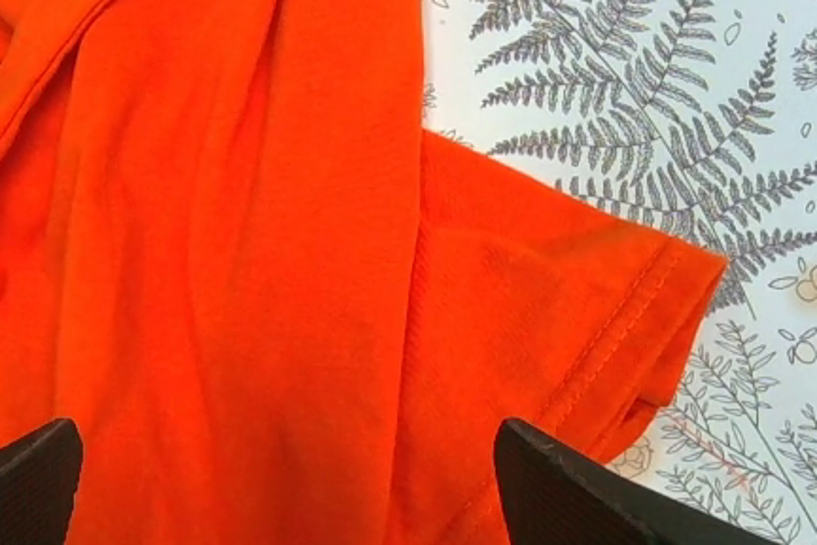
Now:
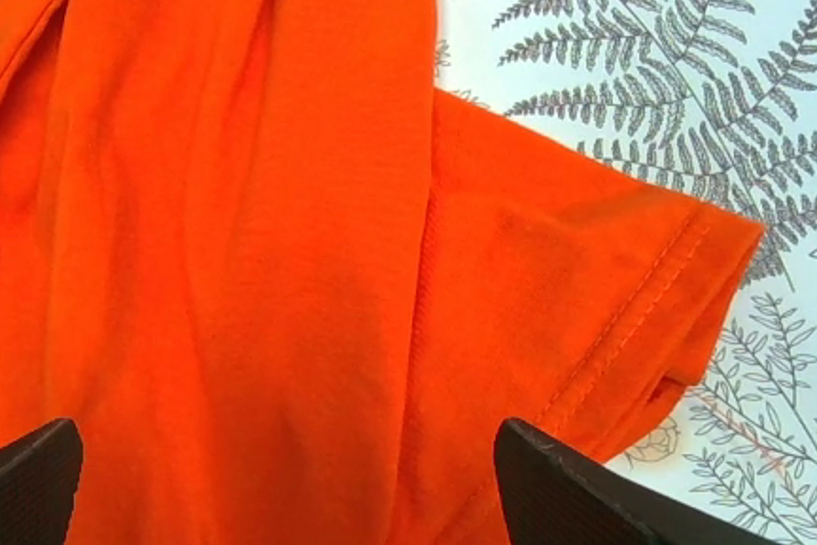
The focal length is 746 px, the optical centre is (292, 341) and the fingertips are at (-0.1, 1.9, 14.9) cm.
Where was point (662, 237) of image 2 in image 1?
[634, 269]
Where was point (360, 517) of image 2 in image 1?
[355, 532]
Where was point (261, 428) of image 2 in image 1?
[261, 447]
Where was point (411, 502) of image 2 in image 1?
[403, 517]
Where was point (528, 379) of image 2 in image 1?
[512, 401]
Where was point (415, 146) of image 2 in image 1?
[405, 181]
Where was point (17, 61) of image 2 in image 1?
[31, 100]
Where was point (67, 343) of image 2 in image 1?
[75, 368]
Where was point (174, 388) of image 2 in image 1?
[178, 410]
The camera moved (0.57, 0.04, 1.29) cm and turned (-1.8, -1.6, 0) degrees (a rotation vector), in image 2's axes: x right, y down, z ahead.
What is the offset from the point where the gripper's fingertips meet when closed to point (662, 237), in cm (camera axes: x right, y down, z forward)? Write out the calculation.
Match in image 1: (634, 269)
Lens distortion: small
With the camera's turn undone = (634, 269) rotated by (1.8, 1.6, 0) degrees = (661, 244)
Disparity in y = 244 - 237 = 7 px, too small to triangulate
Estimated depth ≈ 20.3 cm
Right of the camera = (x - centre x) · depth / focal length = (662 - 292) · 20.3 / 746 = 10.1 cm
Down from the camera = (y - centre y) · depth / focal length = (237 - 341) · 20.3 / 746 = -2.8 cm
Offset = (right, down, depth) - fingertips = (10.1, -2.8, 20.3) - (-0.1, 1.9, 14.9) = (10.2, -4.7, 5.4) cm
Between the fingers? no
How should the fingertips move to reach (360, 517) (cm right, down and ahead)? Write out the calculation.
Match in image 1: (355, 532)
Lens distortion: small
With the camera's turn undone = (355, 532) rotated by (1.8, 1.6, 0) degrees = (375, 508)
Disparity in x = 375 - 360 = 15 px
Pixels from centre = 375 - 292 = 83 px
Depth = (focal length · move right - pixels from centre · move ahead) / disparity = (746 · 0.57 - 83 · 1.29) / 15 = (425.22 - 107.07) / 15 = 318.15 / 15 = 21.2 cm
Right of the camera = (x - centre x) · depth / focal length = (360 - 292) · 21.2 / 746 = 1.9 cm
Down from the camera = (y - centre y) · depth / focal length = (517 - 341) · 21.2 / 746 = 5.0 cm
Offset = (right, down, depth) - fingertips = (1.9, 5.0, 21.2) - (-0.1, 1.9, 14.9) = (2.0, 3.1, 6.3) cm
Between the fingers? no
